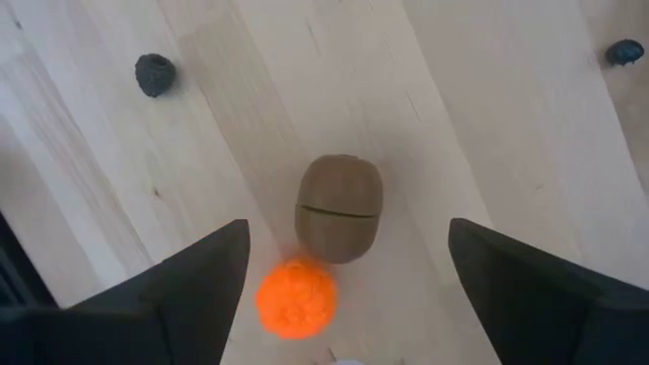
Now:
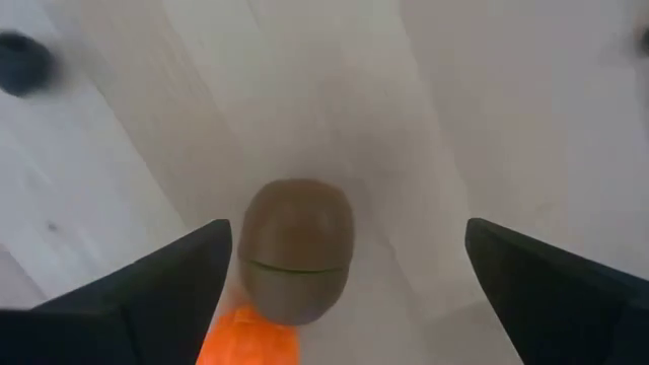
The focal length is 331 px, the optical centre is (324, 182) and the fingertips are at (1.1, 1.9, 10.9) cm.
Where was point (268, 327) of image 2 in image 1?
[313, 272]
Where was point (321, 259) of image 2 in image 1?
[359, 207]
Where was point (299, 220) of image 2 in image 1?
[343, 178]
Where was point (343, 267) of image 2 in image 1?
[374, 216]
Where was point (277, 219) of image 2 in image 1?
[327, 177]
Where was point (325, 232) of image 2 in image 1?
[361, 190]
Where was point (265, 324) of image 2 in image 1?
[310, 270]
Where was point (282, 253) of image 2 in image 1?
[330, 201]
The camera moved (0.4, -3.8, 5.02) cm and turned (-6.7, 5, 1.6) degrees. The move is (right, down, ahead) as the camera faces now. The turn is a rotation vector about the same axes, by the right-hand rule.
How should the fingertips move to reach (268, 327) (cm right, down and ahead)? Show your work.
In image 1: (313, 272)
Lens distortion: small
Corrected for the turn = (313, 272) rotated by (6.7, -5, -1.6) degrees = (286, 233)
Disparity in y = 233 - 327 = -94 px
Pixels from centre = 233 - 182 = 51 px
Depth = (focal length × move down - pixels from centre × move ahead) / disparity = (331 × (-3.8) - 51 × 5.02) / (-94) = (-1257.8 - 256.02) / (-94) = -1513.82 / (-94) = 16.1 cm
Right of the camera = (x - centre x) × depth / focal length = (268 - 324) × 16.1 / 331 = -2.7 cm
Down from the camera = (y - centre y) × depth / focal length = (327 - 182) × 16.1 / 331 = 7.1 cm
From the fingertips = (right, down, depth) - fingertips = (-2.7, 7.1, 16.1) - (1.1, 1.9, 10.9) = (-3.8, 5.2, 5.2) cm
Between the fingers? no
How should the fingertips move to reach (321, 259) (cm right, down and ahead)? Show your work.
In image 1: (359, 207)
Lens distortion: small
Corrected for the turn = (359, 207) rotated by (6.7, -5, -1.6) degrees = (330, 168)
Disparity in y = 168 - 259 = -91 px
Pixels from centre = 168 - 182 = -14 px
Depth = (focal length × move down - pixels from centre × move ahead) / disparity = (331 × (-3.8) - (-14) × 5.02) / (-91) = (-1257.8 - (-70.28)) / (-91) = -1187.52 / (-91) = 13.0 cm
Right of the camera = (x - centre x) × depth / focal length = (321 - 324) × 13.0 / 331 = -0.1 cm
Down from the camera = (y - centre y) × depth / focal length = (259 - 182) × 13.0 / 331 = 3.0 cm
From the fingertips = (right, down, depth) - fingertips = (-0.1, 3.0, 13.0) - (1.1, 1.9, 10.9) = (-1.2, 1.1, 2.1) cm
Between the fingers? no
